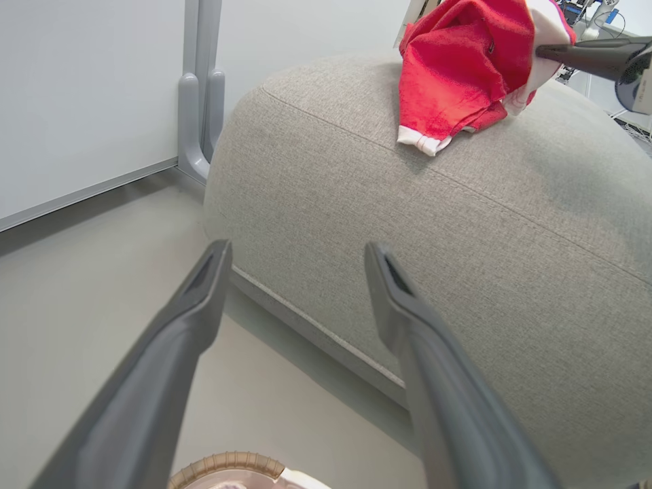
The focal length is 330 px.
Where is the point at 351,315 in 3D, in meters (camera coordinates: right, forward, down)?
(0.027, 0.354, 0.074)

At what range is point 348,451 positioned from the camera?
41.0 centimetres

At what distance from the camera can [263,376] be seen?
441 millimetres

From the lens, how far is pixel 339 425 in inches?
16.93

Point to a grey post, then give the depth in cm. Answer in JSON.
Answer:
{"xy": [200, 87], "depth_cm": 57.6}

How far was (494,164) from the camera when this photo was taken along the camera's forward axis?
29.4cm

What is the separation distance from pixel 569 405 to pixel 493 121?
255 mm

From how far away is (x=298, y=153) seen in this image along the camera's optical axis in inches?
12.25

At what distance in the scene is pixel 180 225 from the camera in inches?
23.10

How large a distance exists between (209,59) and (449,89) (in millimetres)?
447

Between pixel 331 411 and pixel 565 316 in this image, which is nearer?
pixel 565 316

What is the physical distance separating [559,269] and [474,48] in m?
0.20

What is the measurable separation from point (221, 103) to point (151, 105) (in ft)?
0.51

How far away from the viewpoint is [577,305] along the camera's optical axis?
0.882ft

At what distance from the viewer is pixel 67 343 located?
1.247 feet

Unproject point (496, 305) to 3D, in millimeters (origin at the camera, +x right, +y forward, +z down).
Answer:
(137, 284, 49)

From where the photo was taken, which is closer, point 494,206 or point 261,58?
point 494,206

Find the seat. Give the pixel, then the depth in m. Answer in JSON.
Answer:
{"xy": [533, 225], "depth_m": 0.274}

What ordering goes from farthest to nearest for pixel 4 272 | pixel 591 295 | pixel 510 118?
pixel 4 272 > pixel 510 118 > pixel 591 295
